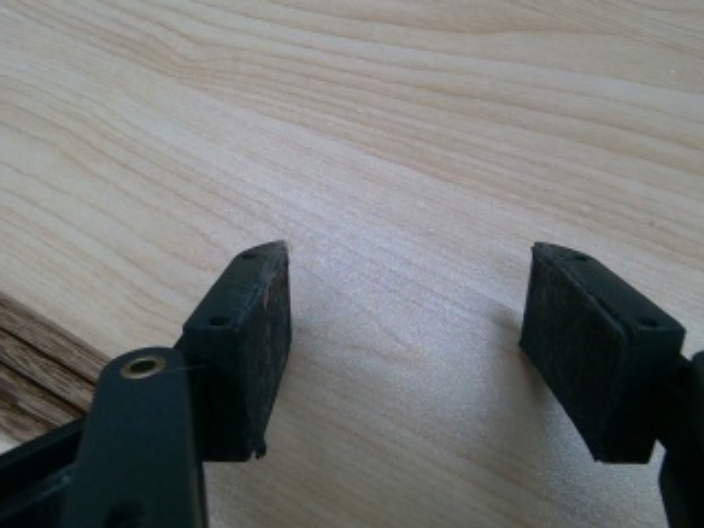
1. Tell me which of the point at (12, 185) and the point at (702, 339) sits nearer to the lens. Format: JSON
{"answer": "point at (702, 339)"}
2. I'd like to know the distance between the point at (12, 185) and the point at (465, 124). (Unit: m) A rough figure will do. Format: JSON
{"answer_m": 0.13}
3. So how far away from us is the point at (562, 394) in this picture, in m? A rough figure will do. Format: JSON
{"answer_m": 0.08}
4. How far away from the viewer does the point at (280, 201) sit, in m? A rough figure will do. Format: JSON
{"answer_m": 0.13}
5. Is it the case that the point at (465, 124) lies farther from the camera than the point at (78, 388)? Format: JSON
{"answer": true}
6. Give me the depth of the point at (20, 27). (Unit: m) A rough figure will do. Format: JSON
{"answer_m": 0.17}
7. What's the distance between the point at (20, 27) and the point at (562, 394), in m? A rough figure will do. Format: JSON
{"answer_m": 0.20}
